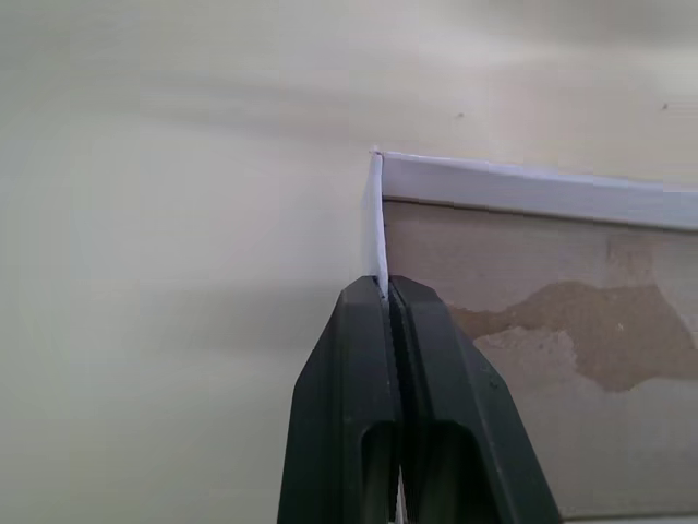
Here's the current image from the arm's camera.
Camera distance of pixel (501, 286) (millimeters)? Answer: 115 millimeters
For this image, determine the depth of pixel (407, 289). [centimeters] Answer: 8.3 centimeters
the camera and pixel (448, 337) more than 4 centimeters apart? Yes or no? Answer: yes
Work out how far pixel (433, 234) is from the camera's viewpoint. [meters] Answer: 0.118 meters
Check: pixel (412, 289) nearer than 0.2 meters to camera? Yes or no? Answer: yes
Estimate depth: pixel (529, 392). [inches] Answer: 4.2 inches
